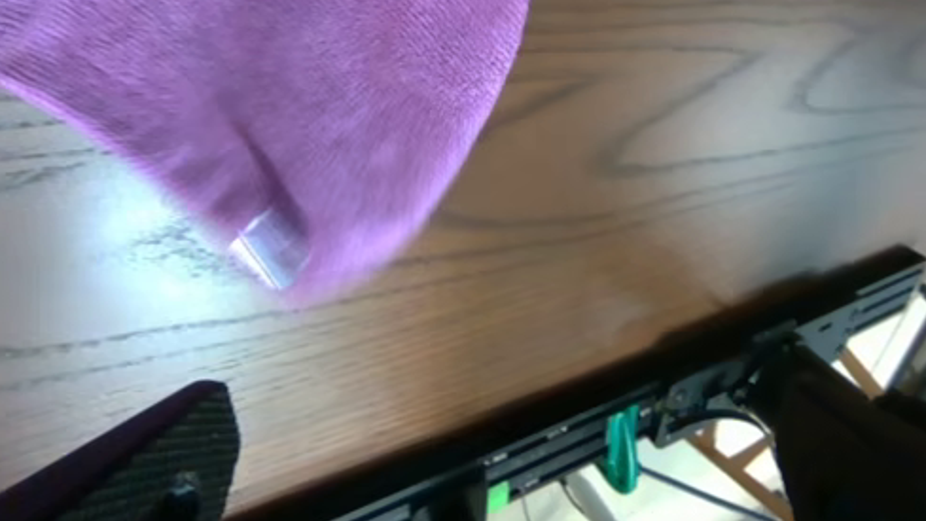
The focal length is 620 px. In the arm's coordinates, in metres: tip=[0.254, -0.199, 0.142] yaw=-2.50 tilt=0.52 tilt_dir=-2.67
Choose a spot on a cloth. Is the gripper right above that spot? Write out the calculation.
Cloth: pixel (249, 4)
Going straight down, the gripper lands at: (274, 84)
Gap right in the image ≈ -0.003 m
Gap up in the image ≈ 0.027 m
Image right, in the arm's axes = (cos(yaw), sin(yaw)) = (cos(-2.50), sin(-2.50)) = (-0.801, -0.598)
Image up, in the arm's axes = (-sin(yaw), cos(yaw)) = (0.598, -0.801)
Move = gap right · image right + gap up · image up = -0.003 · (-0.801, -0.598) + 0.027 · (0.598, -0.801) = (0.019, -0.020) m
Goal = tip + move = (0.254, -0.199) + (0.019, -0.020) = (0.273, -0.219) m
Distance to move = √(0.019² + (-0.020)²) = 0.028 m
Lined up (within 0.02 m)? 0.028 ≥ 0.02, so no
